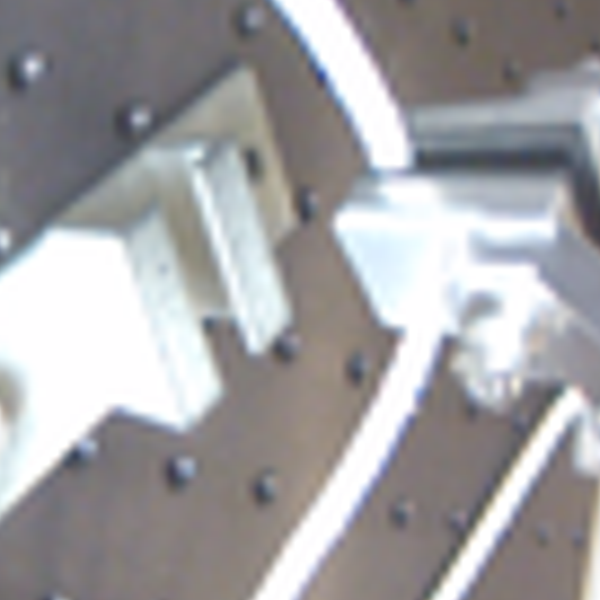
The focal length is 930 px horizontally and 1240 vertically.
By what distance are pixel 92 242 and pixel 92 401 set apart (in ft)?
0.095

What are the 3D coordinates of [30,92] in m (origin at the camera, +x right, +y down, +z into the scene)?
(-0.050, -0.029, 0.166)

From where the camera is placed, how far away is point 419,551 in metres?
0.252

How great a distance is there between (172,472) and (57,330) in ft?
0.128

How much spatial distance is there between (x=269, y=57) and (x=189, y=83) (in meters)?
0.023

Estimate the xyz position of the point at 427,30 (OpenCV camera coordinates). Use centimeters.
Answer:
(3.5, -5.4, 24.3)

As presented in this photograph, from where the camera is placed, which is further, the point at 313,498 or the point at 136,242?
the point at 313,498

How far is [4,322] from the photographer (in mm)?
161

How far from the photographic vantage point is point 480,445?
26.9 centimetres

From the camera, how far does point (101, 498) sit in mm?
181

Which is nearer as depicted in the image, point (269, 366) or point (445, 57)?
point (269, 366)

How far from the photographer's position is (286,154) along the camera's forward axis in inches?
8.28

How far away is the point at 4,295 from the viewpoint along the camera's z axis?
6.33 inches

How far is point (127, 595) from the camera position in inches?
7.35

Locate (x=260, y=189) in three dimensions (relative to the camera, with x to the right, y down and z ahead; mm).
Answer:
(-9, -18, 201)

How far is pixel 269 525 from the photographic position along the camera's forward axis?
213 millimetres

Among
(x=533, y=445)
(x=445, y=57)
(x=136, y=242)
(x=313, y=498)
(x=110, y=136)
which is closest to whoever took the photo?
(x=136, y=242)

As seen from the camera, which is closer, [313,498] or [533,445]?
[313,498]

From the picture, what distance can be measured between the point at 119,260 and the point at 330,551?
100 millimetres

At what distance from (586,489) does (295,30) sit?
176 millimetres

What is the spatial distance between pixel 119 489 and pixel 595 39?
20.8 centimetres

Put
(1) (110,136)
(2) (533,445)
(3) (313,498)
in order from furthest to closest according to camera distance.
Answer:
(2) (533,445) → (3) (313,498) → (1) (110,136)

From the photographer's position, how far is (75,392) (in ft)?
0.562
